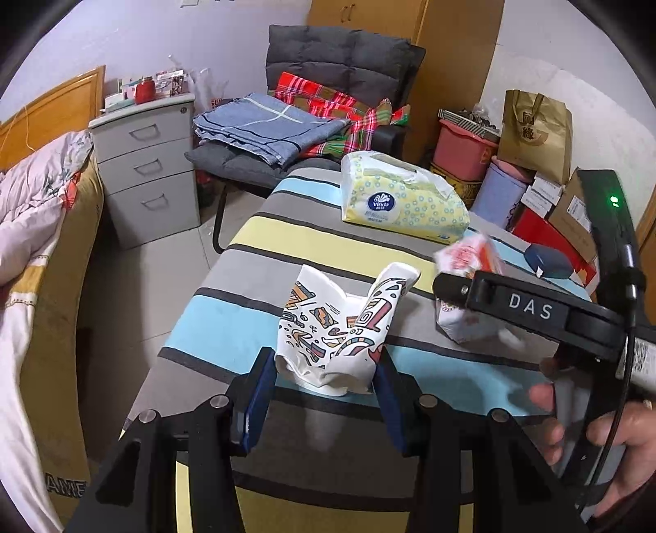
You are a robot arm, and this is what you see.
I'm trying to figure out if pixel (217, 94) or pixel (230, 345) is closer to the camera. Which? pixel (230, 345)
I'm trying to figure out if pixel (162, 316) or pixel (249, 438) is closer to the camera. Which? pixel (249, 438)
I'm trying to figure out if pixel (115, 261) or pixel (221, 266) is closer to the camera. Which? pixel (221, 266)
Less than 20 cm between the lens and pixel (363, 413)? yes
How far apart are pixel (221, 266) and pixel (230, 345) in real space, point to point? No need to be exact. 7 cm
I'd like to know the distance between pixel (115, 261) and pixel (249, 438). No need to be exact. 111 cm
